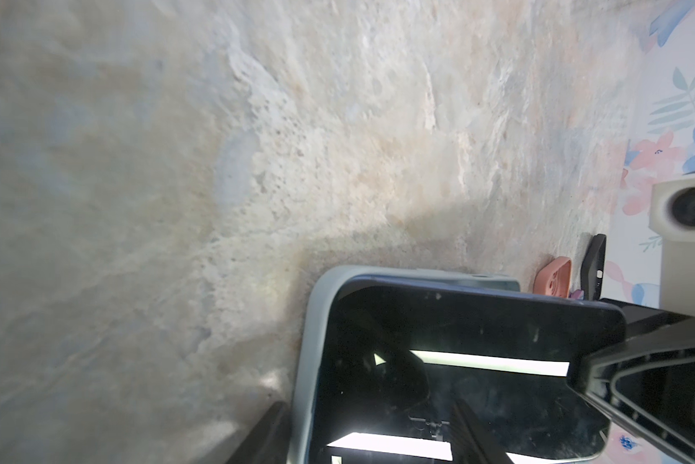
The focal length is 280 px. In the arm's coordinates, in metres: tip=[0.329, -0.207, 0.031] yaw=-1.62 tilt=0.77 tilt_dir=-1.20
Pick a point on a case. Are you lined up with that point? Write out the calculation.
Case: at (312, 344)
Going straight down, the gripper lands at: (360, 410)
Error right in the picture ≈ -0.011 m
Error up in the picture ≈ 0.022 m
Picture right, in the arm's axes = (cos(yaw), sin(yaw)) = (cos(-1.62), sin(-1.62)) = (-0.049, -0.999)
Picture up, in the arm's axes = (-sin(yaw), cos(yaw)) = (0.999, -0.049)
Move = error right × picture right + error up × picture up = -0.011 × (-0.049, -0.999) + 0.022 × (0.999, -0.049) = (0.023, 0.010) m
New position = tip + move = (0.329, -0.207) + (0.023, 0.010) = (0.352, -0.197) m
Distance to move = √(0.023² + 0.010²) = 0.025 m
Lined up (within 0.02 m)? 0.025 ≥ 0.02, so no
